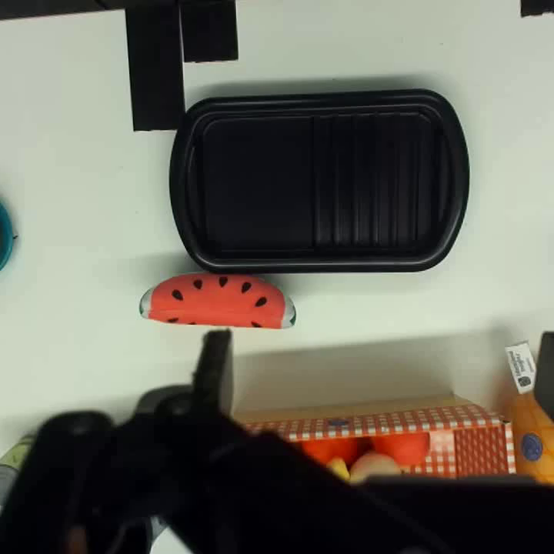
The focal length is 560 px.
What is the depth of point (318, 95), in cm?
49.5
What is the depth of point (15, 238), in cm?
56.1
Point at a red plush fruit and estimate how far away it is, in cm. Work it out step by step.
Pixel: (405, 447)
Opposite edges: (377, 451), (429, 448)
Apparent span = √((429 - 377)² + (451 - 448)²) = 52 px
Physical span ≈ 4.8 cm
Depth = focal length × physical span / apparent span = 560 × 4.8 / 52 = 51.7 cm
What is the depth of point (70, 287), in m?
0.564
